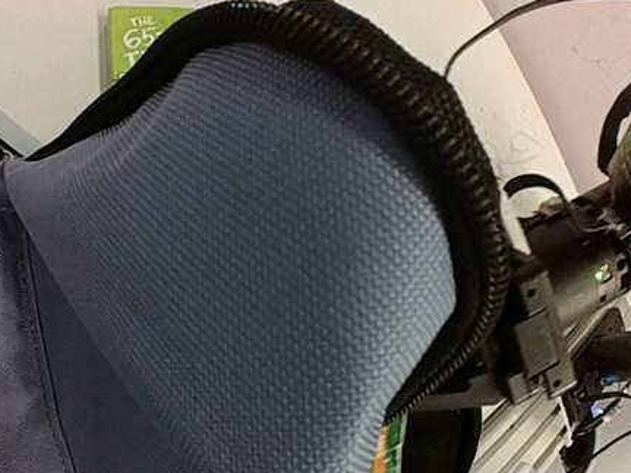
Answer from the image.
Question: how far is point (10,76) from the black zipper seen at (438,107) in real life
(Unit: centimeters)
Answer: That's roughly 35.2 cm.

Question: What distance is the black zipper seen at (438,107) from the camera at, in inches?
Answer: The black zipper seen at (438,107) sits about 2.6 in away.

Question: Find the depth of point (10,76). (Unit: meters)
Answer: 0.305 m or so.

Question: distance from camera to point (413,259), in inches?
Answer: About 2.7 in from the camera.

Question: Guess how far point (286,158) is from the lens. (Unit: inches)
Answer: It's roughly 2.8 in from the lens.

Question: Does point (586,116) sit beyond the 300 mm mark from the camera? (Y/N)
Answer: Y.

